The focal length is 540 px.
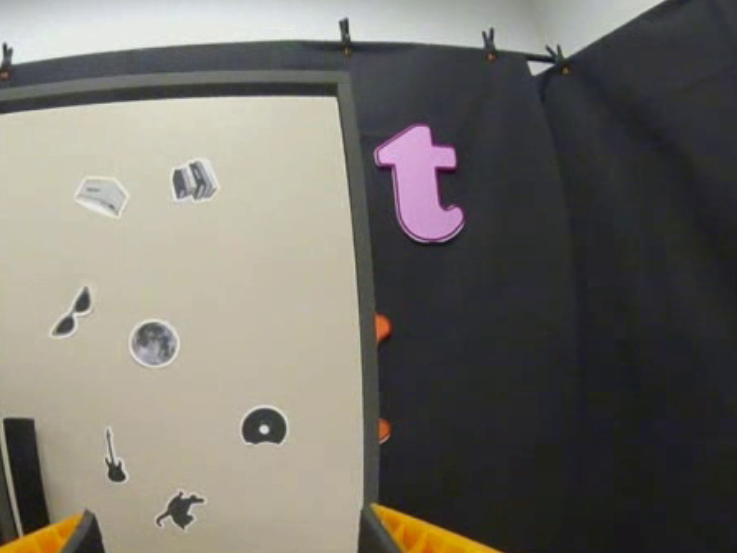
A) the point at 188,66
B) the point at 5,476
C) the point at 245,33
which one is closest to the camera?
the point at 5,476

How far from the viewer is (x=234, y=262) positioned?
0.491m

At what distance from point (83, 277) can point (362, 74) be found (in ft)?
3.254

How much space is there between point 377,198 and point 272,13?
84.8 cm

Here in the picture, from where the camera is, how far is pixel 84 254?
1.489 ft

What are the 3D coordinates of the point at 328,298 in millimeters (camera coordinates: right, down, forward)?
(-38, 24, 510)

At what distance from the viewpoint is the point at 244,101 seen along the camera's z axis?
506mm

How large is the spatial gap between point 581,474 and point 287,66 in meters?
1.341

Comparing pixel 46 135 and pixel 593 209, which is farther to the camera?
pixel 593 209

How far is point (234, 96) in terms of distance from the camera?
50.4 centimetres

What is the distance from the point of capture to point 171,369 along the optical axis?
18.34 inches

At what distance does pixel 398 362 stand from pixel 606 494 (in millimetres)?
665

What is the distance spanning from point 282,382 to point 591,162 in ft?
3.512

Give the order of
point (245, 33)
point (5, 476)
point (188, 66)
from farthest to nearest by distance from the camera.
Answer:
point (245, 33)
point (188, 66)
point (5, 476)

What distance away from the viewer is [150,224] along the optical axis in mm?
473

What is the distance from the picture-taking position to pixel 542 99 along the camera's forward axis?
4.459ft

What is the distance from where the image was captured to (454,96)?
1.284m

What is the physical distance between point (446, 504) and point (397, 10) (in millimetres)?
1672

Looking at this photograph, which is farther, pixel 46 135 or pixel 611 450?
pixel 611 450

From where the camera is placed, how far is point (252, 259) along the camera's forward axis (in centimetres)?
49.6

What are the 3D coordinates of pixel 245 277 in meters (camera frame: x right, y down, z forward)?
(-0.113, 0.001, 0.493)

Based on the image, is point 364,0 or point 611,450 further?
point 364,0

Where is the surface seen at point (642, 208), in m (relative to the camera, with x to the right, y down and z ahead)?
(0.628, -0.174, 1.100)
